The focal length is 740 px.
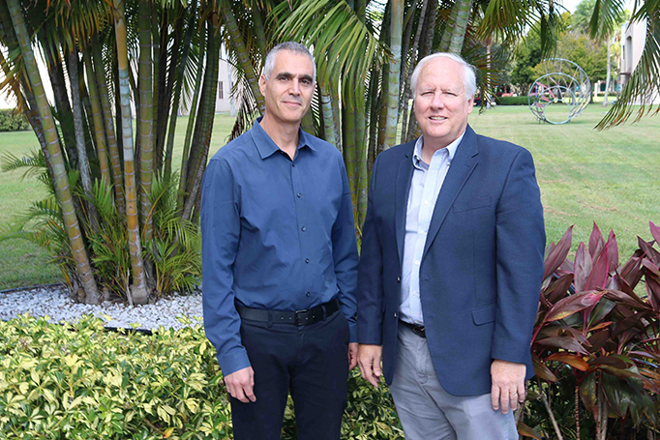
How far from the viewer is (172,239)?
6245 millimetres

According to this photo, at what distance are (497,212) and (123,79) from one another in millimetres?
4017

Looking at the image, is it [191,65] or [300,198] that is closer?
[300,198]

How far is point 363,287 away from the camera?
244 centimetres

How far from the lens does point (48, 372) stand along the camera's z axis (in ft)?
10.2

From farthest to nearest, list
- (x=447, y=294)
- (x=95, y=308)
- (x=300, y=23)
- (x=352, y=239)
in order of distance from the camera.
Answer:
(x=95, y=308)
(x=300, y=23)
(x=352, y=239)
(x=447, y=294)

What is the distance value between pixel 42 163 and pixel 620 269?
468 cm

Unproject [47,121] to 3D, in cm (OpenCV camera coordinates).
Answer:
(-208, -73, 553)

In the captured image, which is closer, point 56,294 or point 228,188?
point 228,188

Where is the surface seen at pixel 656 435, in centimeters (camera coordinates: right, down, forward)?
(146, 96, 325)

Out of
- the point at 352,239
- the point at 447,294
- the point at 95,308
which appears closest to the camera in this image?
the point at 447,294

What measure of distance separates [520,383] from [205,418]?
4.46ft

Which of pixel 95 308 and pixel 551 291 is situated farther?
pixel 95 308

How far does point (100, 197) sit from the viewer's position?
5.84m

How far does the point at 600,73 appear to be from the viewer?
50808 mm

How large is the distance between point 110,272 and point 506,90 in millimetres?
45427

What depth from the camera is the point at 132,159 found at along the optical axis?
5691 millimetres

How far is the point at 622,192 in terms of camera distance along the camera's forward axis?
13.4m

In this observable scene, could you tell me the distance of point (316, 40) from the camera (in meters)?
4.11

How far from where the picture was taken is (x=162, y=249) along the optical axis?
610 cm

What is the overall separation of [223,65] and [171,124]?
65.1 feet

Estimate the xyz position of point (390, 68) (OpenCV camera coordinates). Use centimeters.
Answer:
(37, -92, 451)

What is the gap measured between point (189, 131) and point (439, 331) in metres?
4.68
